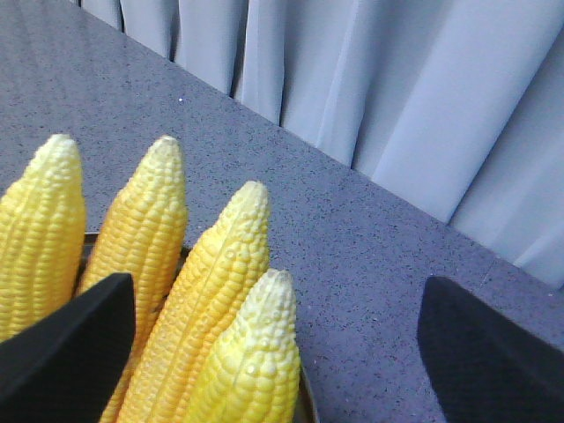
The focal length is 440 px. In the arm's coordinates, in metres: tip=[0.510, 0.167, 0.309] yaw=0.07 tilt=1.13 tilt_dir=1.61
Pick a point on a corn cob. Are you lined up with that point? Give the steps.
Corn cob: at (226, 263)
Spot straight below the gripper: (267, 398)
Gap right in the picture ≈ -0.021 m
Gap up in the picture ≈ 0.060 m
Picture right, in the arm's axes = (cos(yaw), sin(yaw)) = (cos(0.07), sin(0.07)) = (0.998, 0.070)
Picture up, in the arm's axes = (-sin(yaw), cos(yaw)) = (-0.070, 0.998)
Move = gap right × picture right + gap up × picture up = -0.021 × (0.998, 0.070) + 0.060 × (-0.070, 0.998) = (-0.025, 0.058) m
Target = tip + move = (0.510, 0.167) + (-0.025, 0.058) = (0.485, 0.225) m
Distance to move = √((-0.025)² + 0.058²) = 0.063 m
Lined up (within 0.02 m)? 0.063 ≥ 0.02, so no
